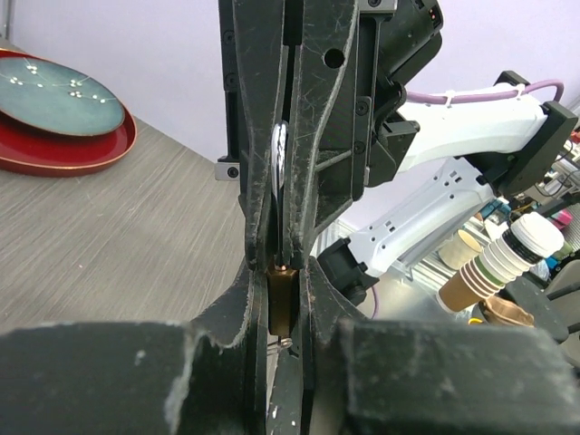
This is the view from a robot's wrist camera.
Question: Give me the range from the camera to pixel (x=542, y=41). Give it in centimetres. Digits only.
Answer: 60.2

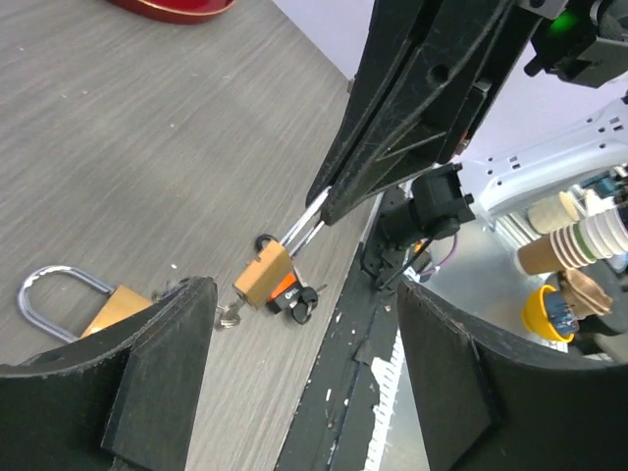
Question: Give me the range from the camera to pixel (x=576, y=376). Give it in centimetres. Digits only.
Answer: 5.0

